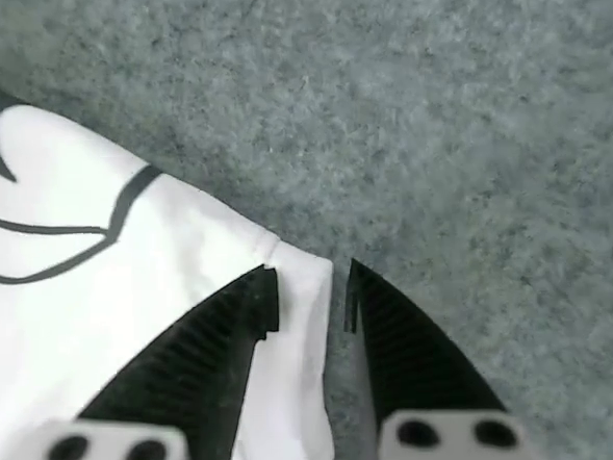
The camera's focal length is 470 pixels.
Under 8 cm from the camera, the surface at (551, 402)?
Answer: no
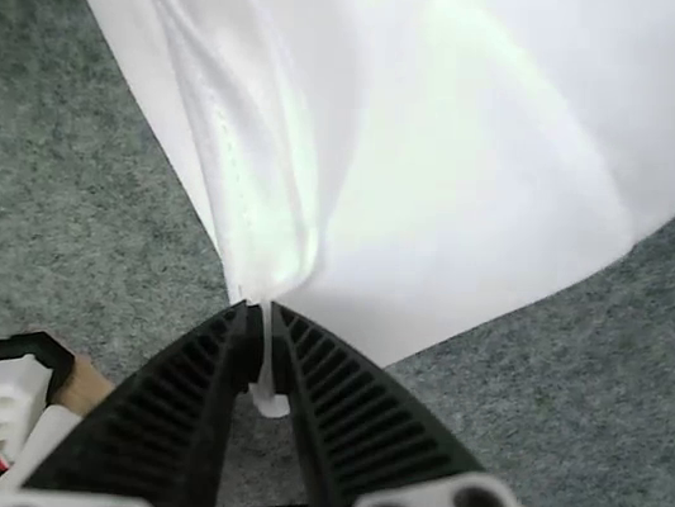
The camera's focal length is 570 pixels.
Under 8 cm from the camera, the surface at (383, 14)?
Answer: no
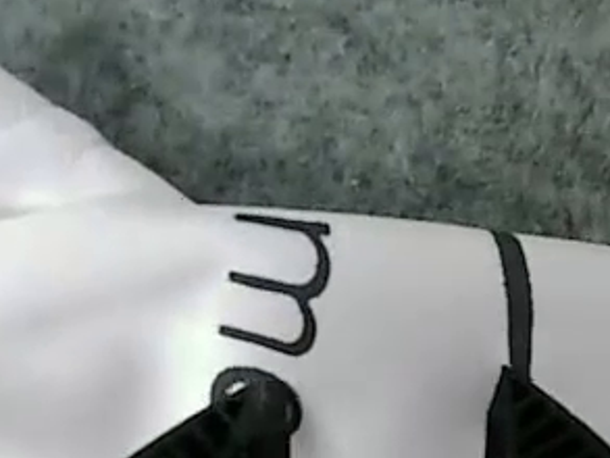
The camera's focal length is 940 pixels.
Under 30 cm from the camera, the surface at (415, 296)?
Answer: yes
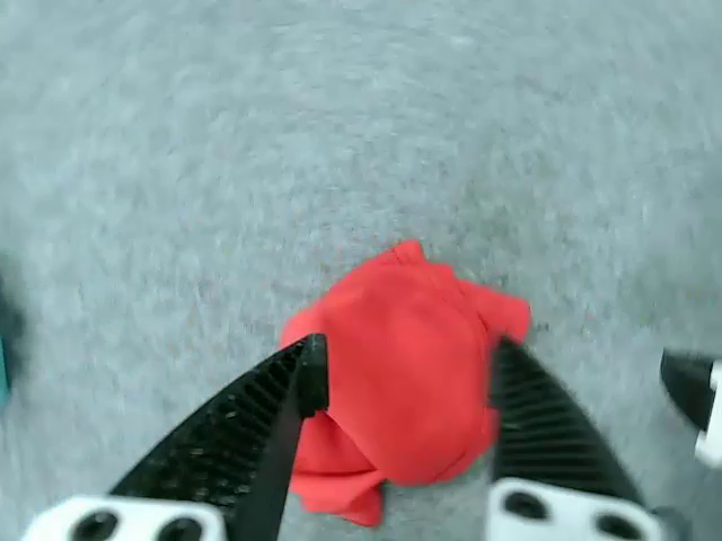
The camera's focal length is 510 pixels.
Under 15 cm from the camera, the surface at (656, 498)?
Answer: no
